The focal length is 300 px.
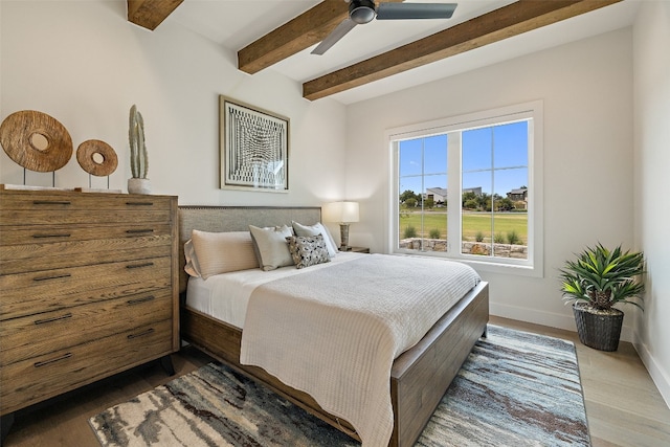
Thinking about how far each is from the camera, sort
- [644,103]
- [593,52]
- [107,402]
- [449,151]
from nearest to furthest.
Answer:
1. [107,402]
2. [644,103]
3. [593,52]
4. [449,151]

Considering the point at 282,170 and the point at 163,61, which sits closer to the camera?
the point at 163,61

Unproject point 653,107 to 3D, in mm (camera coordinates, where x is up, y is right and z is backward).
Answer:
(832, 2283, -2129)

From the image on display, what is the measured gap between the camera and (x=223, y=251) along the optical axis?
241 cm

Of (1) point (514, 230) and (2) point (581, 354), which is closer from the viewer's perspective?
(2) point (581, 354)

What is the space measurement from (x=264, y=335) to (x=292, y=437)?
0.53 m

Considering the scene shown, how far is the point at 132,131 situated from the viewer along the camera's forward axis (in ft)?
6.88

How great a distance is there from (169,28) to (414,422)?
3.40 meters

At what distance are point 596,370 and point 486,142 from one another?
7.95 ft

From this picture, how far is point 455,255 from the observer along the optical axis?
3.71m

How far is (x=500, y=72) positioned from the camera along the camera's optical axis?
326cm

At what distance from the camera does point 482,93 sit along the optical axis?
3379 mm

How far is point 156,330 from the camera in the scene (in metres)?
2.08

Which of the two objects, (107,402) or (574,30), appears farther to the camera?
(574,30)

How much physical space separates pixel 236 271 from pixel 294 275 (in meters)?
0.55

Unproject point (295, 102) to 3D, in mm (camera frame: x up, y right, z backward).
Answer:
(1538, -497, -3766)

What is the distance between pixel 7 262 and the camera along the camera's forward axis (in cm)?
149

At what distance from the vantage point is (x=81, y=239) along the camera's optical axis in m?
1.73

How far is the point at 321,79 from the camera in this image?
12.0 feet

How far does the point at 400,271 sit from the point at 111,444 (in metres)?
1.99

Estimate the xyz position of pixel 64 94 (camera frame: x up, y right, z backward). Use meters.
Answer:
(0.89, -1.87, -2.06)

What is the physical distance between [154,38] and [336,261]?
2.50 metres

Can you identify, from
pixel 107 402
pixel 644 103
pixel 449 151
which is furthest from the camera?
pixel 449 151
